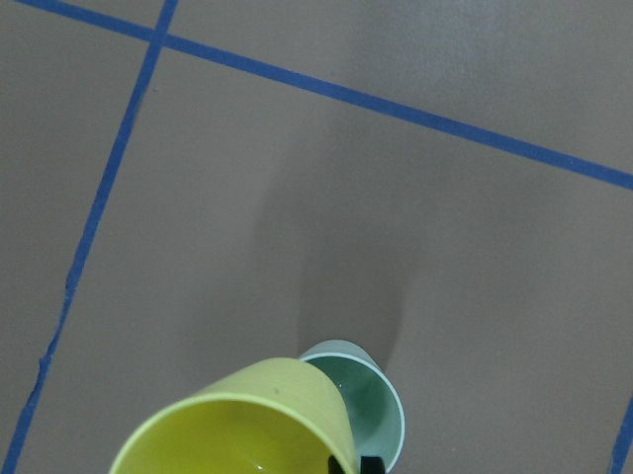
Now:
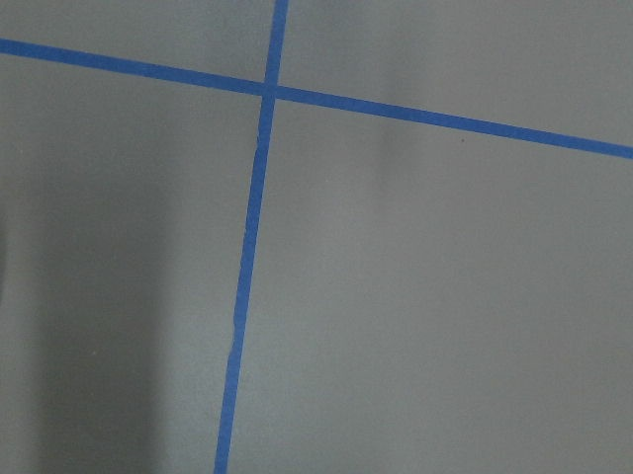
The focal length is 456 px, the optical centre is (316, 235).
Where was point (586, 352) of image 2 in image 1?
out of view
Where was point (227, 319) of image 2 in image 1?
[606, 450]
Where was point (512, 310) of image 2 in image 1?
out of view
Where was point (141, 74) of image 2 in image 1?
[568, 167]
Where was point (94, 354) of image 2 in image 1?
[455, 452]
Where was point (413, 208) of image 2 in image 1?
out of view
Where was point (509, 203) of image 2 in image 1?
out of view
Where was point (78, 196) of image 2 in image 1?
[477, 282]
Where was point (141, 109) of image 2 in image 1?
[561, 203]
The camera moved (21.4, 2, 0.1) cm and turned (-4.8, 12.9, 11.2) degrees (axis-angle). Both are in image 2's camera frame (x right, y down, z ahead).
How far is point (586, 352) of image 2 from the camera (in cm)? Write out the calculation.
In image 1: out of view, so can't triangulate
Depth ≈ 40.5 cm
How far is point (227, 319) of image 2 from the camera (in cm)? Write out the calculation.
In image 1: (606, 450)
Lens distortion: small
Without the rotation = (606, 450) rotated by (4.8, -12.9, -11.2) degrees = (499, 342)
Shift in x = 499 - 227 = 272 px
Pixels from centre = 499 - 316 = 183 px
Depth = (focal length · move right - pixels from centre · move ahead) / shift = (456 · 21.4 - 183 · 0.1) / 272 = (9758.4 - 18.3) / 272 = 9740.1 / 272 = 35.8 cm
